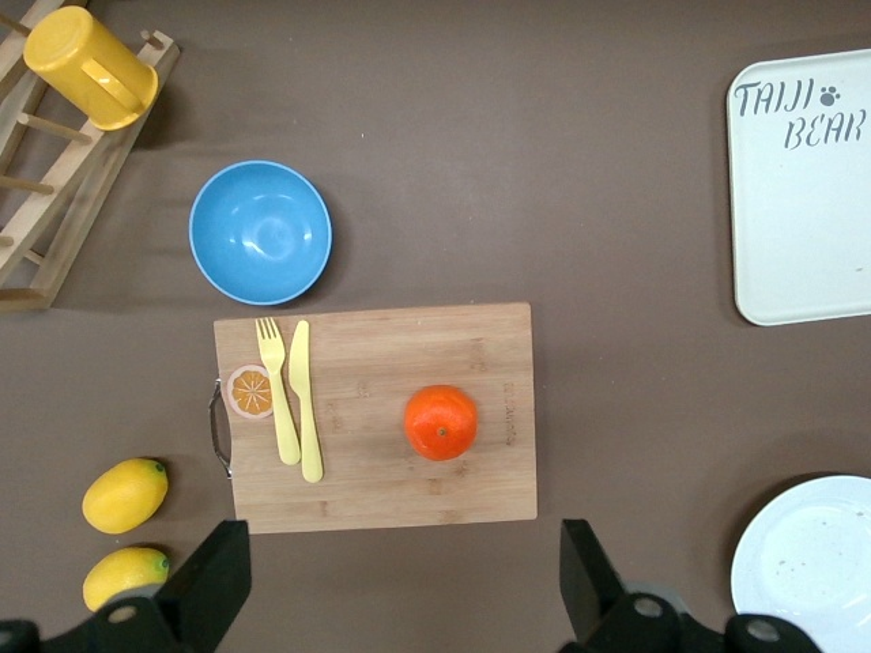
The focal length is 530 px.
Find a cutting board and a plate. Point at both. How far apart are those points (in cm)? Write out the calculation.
Cutting board: at (373, 357), depth ≈ 55.1 cm
Plate: at (799, 112), depth ≈ 53.2 cm
Difference across the image ≈ 50.1 cm
Depth difference = 55.1 - 53.2 = 1.9 cm
Total distance = √(difference across the image² + depth difference²) = √(50.1² + 1.9²) = 50.1 cm
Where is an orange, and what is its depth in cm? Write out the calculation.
Position in the image: (440, 411)
Opposite edges: (440, 385), (440, 460)
Size in the image = 460 - 385 = 75 px
True size ≈ 7.2 cm
Depth = focal length × true size / size in the image = 530 × 7.2 / 75 = 50.9 cm
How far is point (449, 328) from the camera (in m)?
0.547
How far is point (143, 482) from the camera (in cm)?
54.0
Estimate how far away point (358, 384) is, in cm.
55.5
